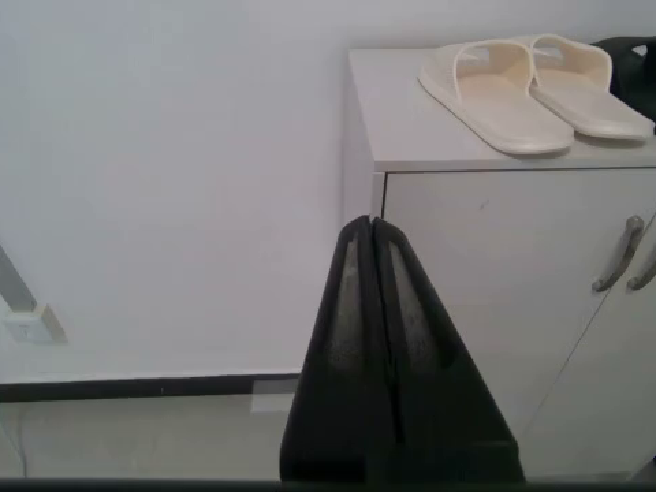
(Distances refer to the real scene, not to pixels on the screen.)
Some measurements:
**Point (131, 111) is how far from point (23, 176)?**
8.3 inches

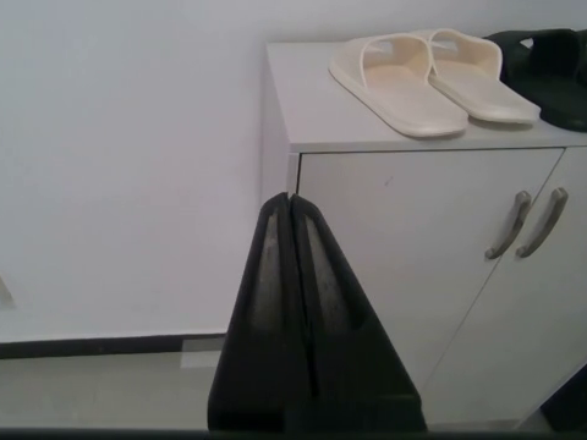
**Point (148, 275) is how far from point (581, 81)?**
31.2 inches

